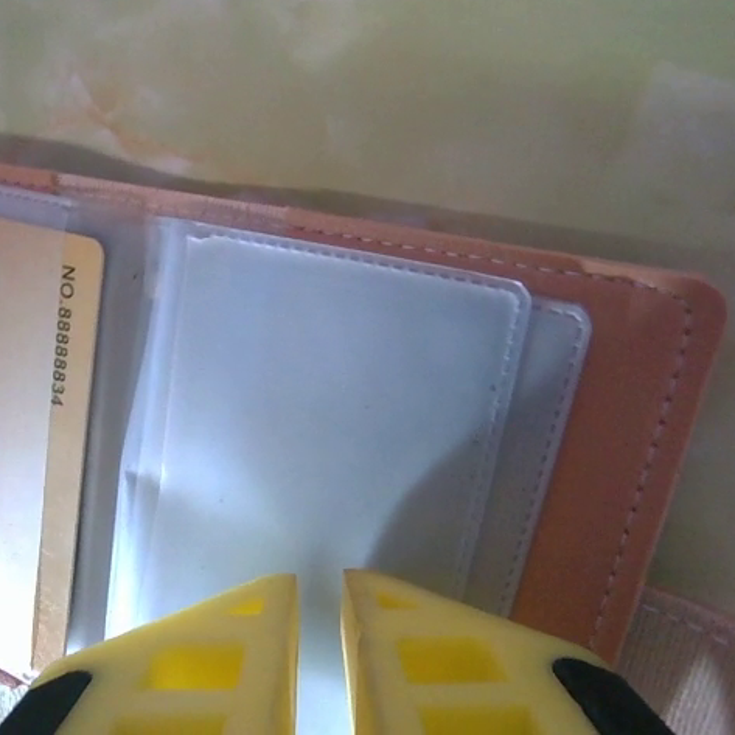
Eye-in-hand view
Question: Should the TCP slide left or right to align with the beige strap?
Answer: right

